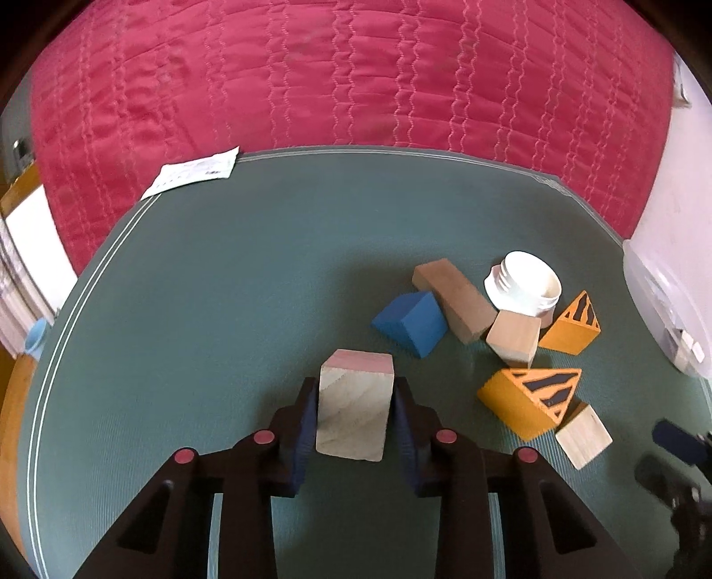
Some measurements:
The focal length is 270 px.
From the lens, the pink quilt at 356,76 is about 30.6 centimetres away.
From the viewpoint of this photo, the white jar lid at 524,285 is 15.9 centimetres away.
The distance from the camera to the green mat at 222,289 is 17.6 centimetres.
